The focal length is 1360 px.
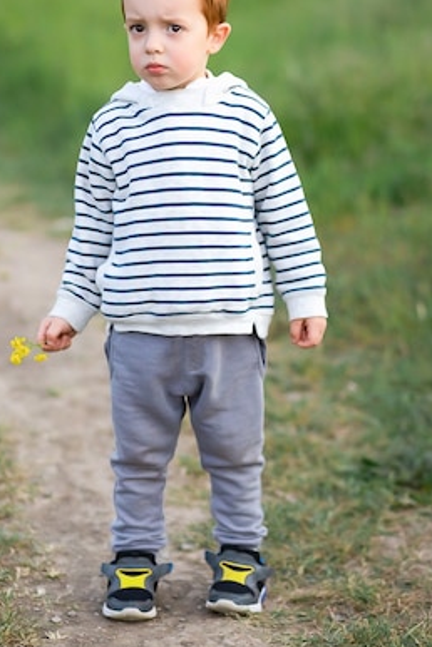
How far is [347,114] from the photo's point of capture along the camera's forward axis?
612 cm

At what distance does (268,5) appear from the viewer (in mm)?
10388

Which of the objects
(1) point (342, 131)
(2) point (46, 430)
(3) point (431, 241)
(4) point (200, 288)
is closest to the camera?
(4) point (200, 288)

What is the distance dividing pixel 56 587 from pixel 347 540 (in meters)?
0.72

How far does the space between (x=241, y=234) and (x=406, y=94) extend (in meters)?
3.68

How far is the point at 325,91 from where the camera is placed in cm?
638

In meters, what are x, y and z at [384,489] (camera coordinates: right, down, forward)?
(0.44, 0.44, 3.60)

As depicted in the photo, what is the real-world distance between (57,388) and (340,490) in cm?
113

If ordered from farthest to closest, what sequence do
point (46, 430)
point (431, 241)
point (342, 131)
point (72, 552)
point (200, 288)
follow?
point (342, 131)
point (431, 241)
point (46, 430)
point (72, 552)
point (200, 288)

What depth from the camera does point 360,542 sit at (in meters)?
3.31

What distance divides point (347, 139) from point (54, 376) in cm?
216

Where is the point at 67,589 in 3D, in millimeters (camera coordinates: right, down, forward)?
(-333, 596, 3074)

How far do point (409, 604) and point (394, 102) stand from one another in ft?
11.8

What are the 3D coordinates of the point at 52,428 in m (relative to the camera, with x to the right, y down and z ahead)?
(-0.48, 0.31, 4.02)

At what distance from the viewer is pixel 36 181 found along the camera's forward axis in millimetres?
6774

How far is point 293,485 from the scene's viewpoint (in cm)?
367

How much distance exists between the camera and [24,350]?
2.92 metres

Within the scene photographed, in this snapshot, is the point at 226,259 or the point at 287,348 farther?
the point at 287,348

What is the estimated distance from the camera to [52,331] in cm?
288

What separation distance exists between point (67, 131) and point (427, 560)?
449 cm

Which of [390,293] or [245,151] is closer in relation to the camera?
[245,151]

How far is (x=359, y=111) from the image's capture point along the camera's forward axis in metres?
6.15

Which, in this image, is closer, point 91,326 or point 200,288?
point 200,288
